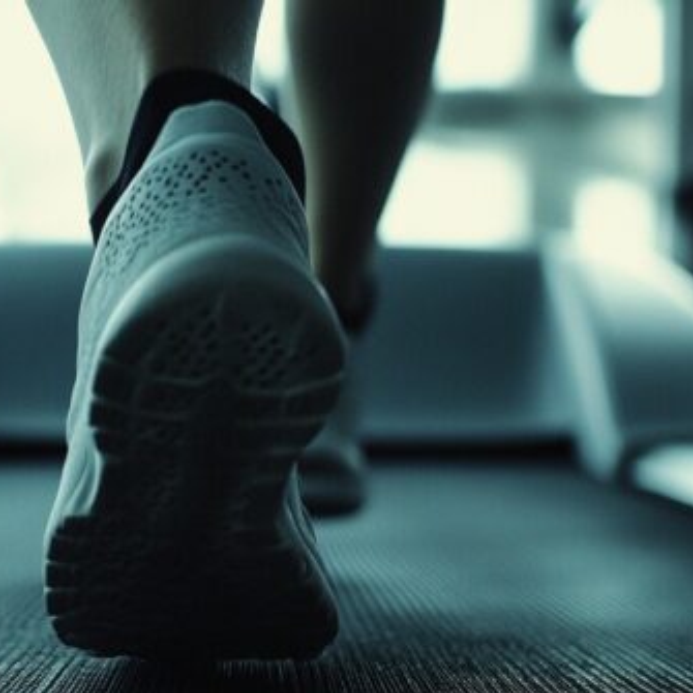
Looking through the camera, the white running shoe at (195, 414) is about 65.6 centimetres away.
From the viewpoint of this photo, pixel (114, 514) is 67.7 centimetres away.
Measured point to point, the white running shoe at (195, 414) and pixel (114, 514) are 5.3 centimetres apart.
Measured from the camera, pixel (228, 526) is 67.7 centimetres away.
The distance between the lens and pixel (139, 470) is 66.8 centimetres.
